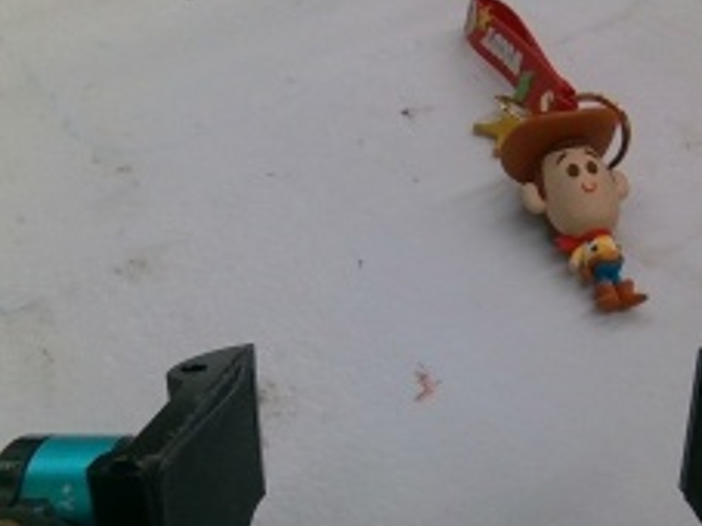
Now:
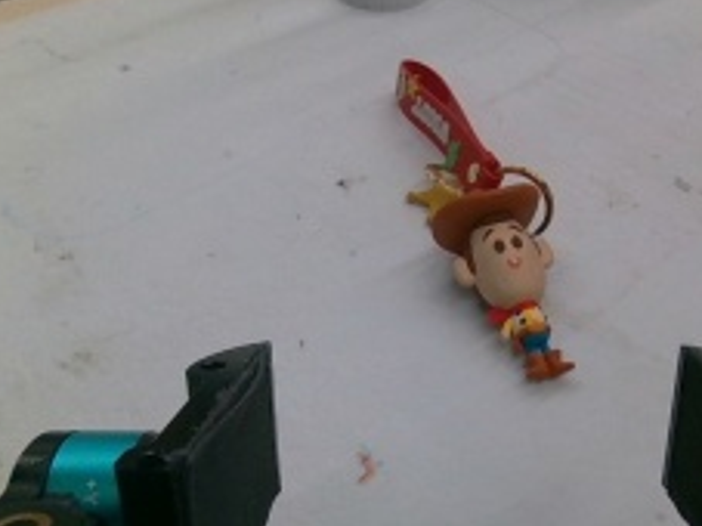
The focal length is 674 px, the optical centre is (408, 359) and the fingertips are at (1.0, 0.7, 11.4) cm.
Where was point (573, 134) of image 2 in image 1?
[650, 75]
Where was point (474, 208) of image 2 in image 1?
[547, 131]
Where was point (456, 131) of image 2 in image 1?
[528, 61]
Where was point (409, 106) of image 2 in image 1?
[479, 39]
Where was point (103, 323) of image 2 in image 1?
[159, 233]
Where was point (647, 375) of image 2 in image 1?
out of view
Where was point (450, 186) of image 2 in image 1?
[520, 116]
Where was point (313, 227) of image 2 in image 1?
[376, 153]
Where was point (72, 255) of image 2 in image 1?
[130, 168]
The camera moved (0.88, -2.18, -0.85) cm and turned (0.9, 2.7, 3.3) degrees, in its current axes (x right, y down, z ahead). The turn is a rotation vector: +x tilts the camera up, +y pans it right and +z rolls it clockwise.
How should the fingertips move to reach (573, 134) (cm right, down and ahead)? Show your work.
Match in image 1: (650, 75)
Lens distortion: small
Corrected for the turn = (650, 75) rotated by (-0.9, -2.7, -3.3) degrees = (597, 79)
Shift in y = 79 - 134 = -55 px
Pixels from centre = 79 - 359 = -280 px
Depth = (focal length · move down - pixels from centre · move ahead) / shift = (674 · (-2.18) - (-280) · (-0.85)) / (-55) = (-1469.32 - 238) / (-55) = -1707.32 / (-55) = 31.0 cm
Right of the camera = (x - centre x) · depth / focal length = (573 - 408) · 31.0 / 674 = 7.6 cm
Down from the camera = (y - centre y) · depth / focal length = (134 - 359) · 31.0 / 674 = -10.3 cm
Offset = (right, down, depth) - fingertips = (7.6, -10.3, 31.0) - (1.0, 0.7, 11.4) = (6.6, -11.0, 19.6) cm
Between the fingers? no
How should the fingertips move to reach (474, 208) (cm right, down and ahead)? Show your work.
Match in image 1: (547, 131)
Lens distortion: small
Corrected for the turn = (547, 131) rotated by (-0.9, -2.7, -3.3) degrees = (501, 138)
Shift in y = 138 - 208 = -70 px
Pixels from centre = 138 - 359 = -221 px
Depth = (focal length · move down - pixels from centre · move ahead) / shift = (674 · (-2.18) - (-221) · (-0.85)) / (-70) = (-1469.32 - 187.85) / (-70) = -1657.17 / (-70) = 23.7 cm
Right of the camera = (x - centre x) · depth / focal length = (474 - 408) · 23.7 / 674 = 2.3 cm
Down from the camera = (y - centre y) · depth / focal length = (208 - 359) · 23.7 / 674 = -5.3 cm
Offset = (right, down, depth) - fingertips = (2.3, -5.3, 23.7) - (1.0, 0.7, 11.4) = (1.3, -6.0, 12.3) cm
Between the fingers? no
